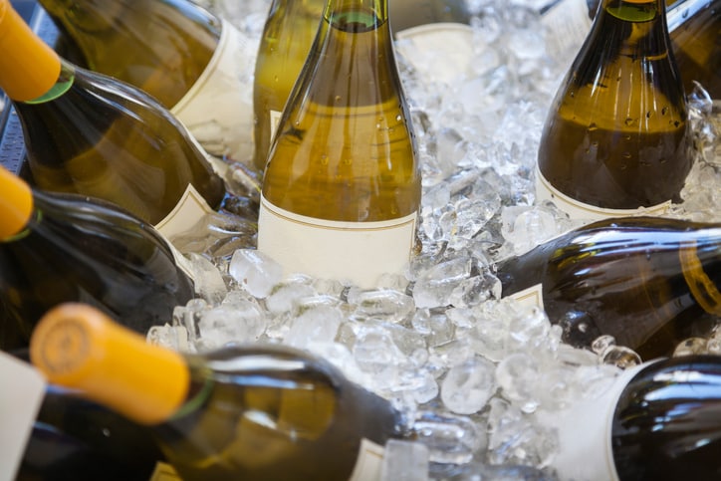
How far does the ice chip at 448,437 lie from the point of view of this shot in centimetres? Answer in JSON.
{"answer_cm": 54.1}
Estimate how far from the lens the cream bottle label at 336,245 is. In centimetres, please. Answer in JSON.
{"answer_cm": 62.6}
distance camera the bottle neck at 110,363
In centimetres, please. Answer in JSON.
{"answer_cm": 40.9}
